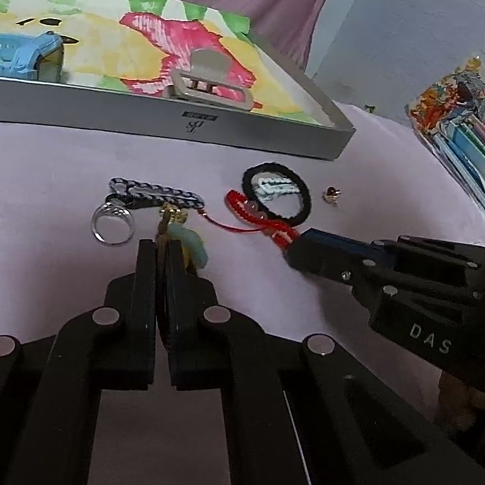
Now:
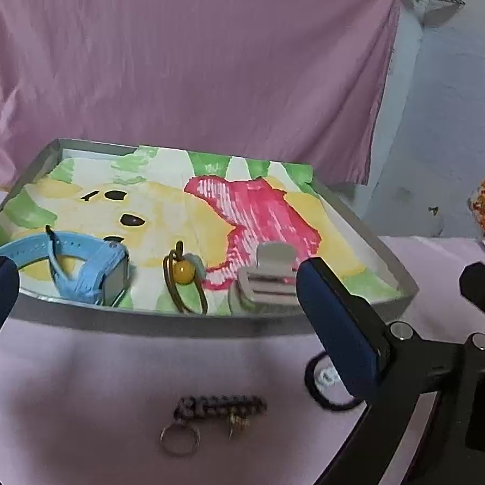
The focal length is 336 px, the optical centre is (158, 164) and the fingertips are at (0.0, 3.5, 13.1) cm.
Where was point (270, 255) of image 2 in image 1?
[205, 62]
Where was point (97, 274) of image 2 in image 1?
[32, 53]
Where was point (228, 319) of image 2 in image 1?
[161, 102]
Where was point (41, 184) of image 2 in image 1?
out of view
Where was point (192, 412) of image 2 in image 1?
[126, 192]
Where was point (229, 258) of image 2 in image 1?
[162, 75]
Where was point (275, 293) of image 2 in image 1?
[209, 94]
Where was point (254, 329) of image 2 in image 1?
[188, 124]
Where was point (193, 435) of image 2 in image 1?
[126, 223]
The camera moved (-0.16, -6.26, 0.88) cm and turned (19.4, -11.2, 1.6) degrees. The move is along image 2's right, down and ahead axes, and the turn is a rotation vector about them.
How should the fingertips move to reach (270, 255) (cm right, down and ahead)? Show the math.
In image 1: (205, 62)
Lens distortion: too large to triangulate
Depth ≈ 23.1 cm
Right of the camera ≈ 8.2 cm
Down from the camera ≈ 6.6 cm
From the fingertips = (right, down, depth) - fingertips = (8.2, 6.6, 23.1) - (0.0, 3.5, 13.1) = (8.2, 3.1, 10.0) cm
Between the fingers? no
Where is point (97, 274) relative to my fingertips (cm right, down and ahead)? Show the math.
In image 1: (32, 53)
Lens distortion: too large to triangulate
Depth ≈ 18.3 cm
Right of the camera ≈ -3.5 cm
Down from the camera ≈ 6.3 cm
From the fingertips = (right, down, depth) - fingertips = (-3.5, 6.3, 18.3) - (0.0, 3.5, 13.1) = (-3.5, 2.8, 5.2) cm
Between the fingers? no
